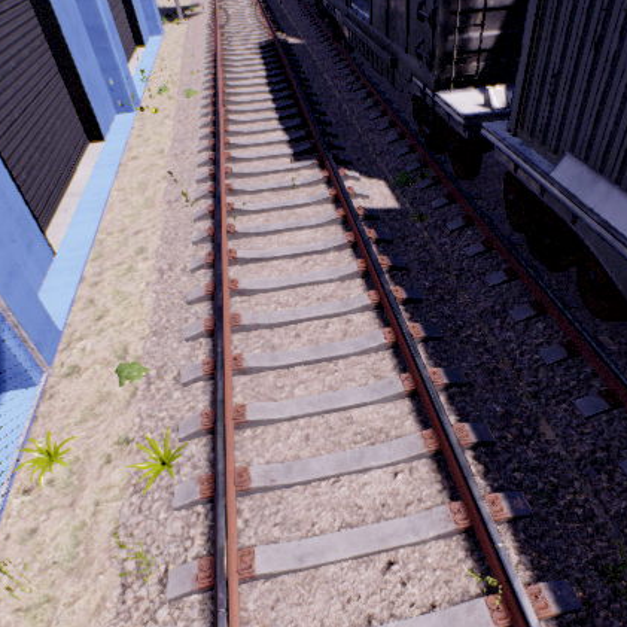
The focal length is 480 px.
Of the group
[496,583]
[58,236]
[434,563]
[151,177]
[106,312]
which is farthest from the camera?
[151,177]

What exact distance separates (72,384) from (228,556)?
125 inches

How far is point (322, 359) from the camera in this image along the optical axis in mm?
5494

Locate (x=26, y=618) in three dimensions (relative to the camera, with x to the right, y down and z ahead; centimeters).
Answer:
(-224, 242, 378)

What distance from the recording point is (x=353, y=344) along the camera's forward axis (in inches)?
220

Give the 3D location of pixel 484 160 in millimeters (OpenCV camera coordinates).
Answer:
(3396, -2972, 9374)

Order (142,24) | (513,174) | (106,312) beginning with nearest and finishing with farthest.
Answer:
(513,174) → (106,312) → (142,24)

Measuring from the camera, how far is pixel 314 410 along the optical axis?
4.87 meters

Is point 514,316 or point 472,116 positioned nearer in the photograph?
point 514,316

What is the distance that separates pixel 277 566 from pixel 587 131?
200 inches

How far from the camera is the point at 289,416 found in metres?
4.86

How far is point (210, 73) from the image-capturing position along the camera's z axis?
1555 cm

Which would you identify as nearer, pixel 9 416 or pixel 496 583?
pixel 496 583

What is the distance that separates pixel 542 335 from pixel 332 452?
9.63ft

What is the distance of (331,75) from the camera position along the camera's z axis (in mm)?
15154

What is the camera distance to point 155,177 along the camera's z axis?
33.7ft

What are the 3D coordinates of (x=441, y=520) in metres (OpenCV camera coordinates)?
(1.07, 1.73, 3.75)

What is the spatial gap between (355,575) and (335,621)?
0.36 metres

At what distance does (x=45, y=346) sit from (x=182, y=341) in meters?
1.59

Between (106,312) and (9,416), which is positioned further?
(106,312)

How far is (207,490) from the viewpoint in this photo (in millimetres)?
4185

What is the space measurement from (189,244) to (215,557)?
5.24 m

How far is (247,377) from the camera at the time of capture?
214 inches
